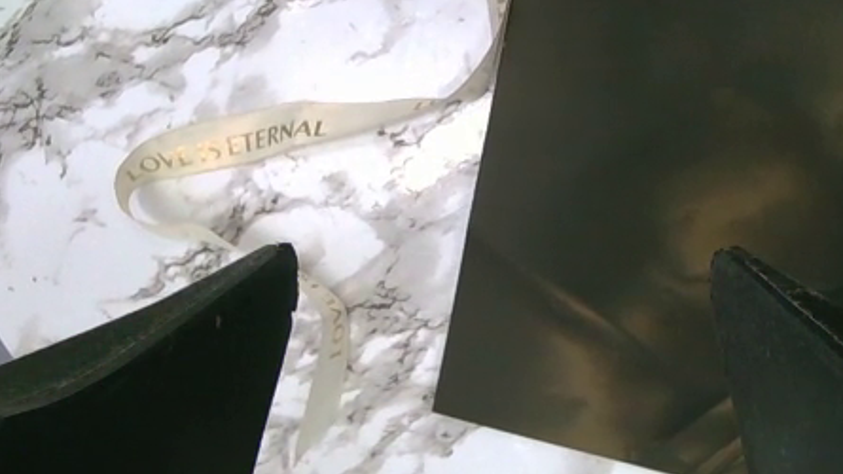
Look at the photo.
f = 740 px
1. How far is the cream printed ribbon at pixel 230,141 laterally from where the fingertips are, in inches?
Best guess: 5.7 in left.
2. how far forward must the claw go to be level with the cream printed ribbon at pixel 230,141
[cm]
Approx. 16.8 cm.
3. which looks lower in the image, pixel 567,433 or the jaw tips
Pixel 567,433 is lower in the image.
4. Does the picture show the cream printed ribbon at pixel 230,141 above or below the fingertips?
In the picture, the cream printed ribbon at pixel 230,141 is above the fingertips.
